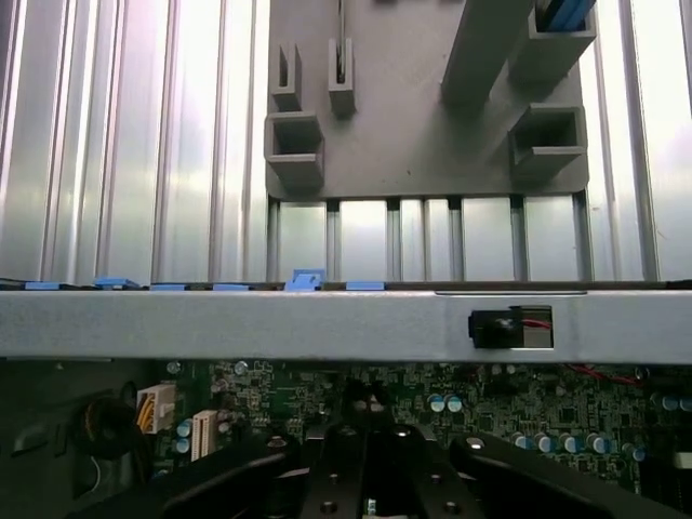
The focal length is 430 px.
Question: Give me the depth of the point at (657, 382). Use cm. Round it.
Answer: Approx. 24cm

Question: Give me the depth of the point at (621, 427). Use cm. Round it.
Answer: Approx. 23cm

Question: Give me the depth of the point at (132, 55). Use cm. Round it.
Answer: Approx. 31cm

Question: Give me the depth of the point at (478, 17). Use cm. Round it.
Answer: Approx. 20cm

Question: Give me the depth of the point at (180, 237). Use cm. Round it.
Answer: Approx. 29cm

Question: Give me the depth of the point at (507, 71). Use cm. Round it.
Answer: Approx. 28cm

